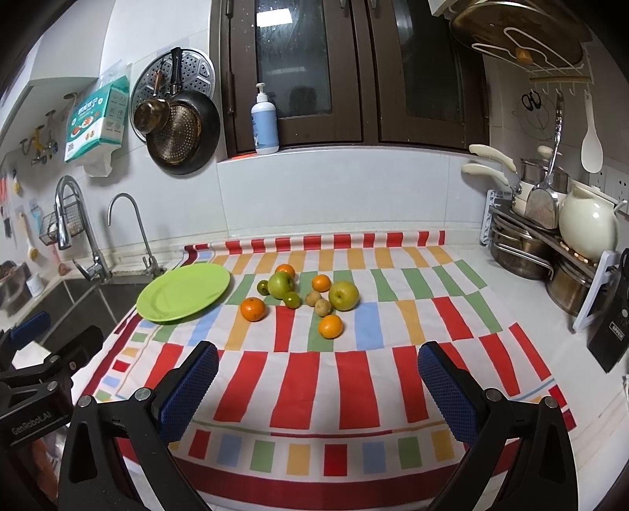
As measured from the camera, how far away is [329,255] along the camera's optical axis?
583 mm

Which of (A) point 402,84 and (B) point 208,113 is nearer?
(B) point 208,113

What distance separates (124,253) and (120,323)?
1.323 feet

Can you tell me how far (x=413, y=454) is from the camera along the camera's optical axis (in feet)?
0.586

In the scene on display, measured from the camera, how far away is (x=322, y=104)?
20.65 inches

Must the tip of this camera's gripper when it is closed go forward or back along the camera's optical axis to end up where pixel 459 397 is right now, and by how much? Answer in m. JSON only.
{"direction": "back", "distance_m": 0.064}

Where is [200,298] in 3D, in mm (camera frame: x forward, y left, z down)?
(441, 233, 56)

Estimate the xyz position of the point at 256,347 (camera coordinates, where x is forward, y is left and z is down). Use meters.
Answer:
(0.334, 0.089, 0.113)

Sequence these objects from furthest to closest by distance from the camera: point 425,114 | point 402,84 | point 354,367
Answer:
point 425,114
point 402,84
point 354,367

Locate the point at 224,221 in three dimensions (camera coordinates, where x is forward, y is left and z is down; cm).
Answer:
(61.1, 25.2, -13.2)

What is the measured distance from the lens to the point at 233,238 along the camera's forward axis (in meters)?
0.620

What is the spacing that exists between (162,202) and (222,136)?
256 millimetres

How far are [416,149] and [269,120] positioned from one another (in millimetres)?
373

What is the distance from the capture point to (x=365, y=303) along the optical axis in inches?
16.25

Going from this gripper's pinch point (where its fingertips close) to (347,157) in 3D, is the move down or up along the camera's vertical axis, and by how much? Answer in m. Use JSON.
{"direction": "up", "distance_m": 0.304}

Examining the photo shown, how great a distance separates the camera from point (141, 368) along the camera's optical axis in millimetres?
287

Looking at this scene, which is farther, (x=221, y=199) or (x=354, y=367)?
(x=221, y=199)

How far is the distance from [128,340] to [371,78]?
810mm

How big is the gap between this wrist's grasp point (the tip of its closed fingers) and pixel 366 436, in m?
0.166

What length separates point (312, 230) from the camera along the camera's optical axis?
615 millimetres

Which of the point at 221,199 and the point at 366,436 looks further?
the point at 221,199

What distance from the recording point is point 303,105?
52.7 centimetres

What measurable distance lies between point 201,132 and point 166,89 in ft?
0.673

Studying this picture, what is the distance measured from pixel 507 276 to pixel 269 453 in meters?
0.594

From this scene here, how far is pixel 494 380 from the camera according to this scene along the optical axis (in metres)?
0.235

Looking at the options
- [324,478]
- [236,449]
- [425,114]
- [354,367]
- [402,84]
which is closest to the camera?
[324,478]

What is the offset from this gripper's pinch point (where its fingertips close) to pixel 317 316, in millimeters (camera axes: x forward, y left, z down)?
(263, 3, 38)
